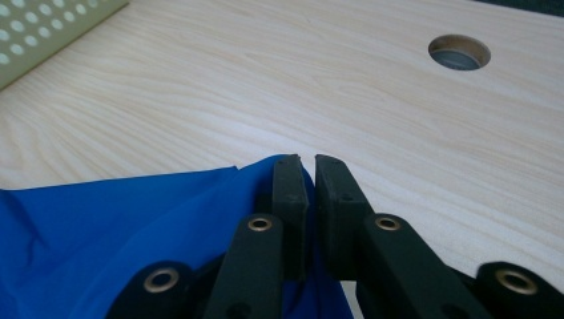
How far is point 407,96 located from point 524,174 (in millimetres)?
94

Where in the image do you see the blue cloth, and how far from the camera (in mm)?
(100,226), 191 mm

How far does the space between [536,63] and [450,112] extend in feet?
0.313

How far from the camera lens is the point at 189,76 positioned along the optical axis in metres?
0.268

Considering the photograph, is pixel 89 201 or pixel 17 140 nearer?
pixel 89 201

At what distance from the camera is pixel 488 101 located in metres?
0.220

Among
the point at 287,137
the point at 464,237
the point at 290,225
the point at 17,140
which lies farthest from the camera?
the point at 17,140

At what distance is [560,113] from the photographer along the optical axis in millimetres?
208

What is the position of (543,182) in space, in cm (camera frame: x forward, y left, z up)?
(18.1, -16.5, -1.5)

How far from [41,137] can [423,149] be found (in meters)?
0.306

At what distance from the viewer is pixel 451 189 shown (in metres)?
0.184

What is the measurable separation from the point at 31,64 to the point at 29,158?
124 millimetres

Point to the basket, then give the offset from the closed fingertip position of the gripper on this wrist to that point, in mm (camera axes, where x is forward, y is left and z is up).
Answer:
(41, 32), offset (177, 250, 134)

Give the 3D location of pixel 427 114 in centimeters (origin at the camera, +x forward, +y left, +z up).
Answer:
(21.8, -11.1, 3.4)

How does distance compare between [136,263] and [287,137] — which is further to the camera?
[287,137]

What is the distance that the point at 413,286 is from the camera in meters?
0.053

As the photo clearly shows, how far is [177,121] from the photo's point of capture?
0.239 meters

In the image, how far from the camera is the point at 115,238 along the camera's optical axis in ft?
0.610

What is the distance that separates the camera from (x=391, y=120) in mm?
219
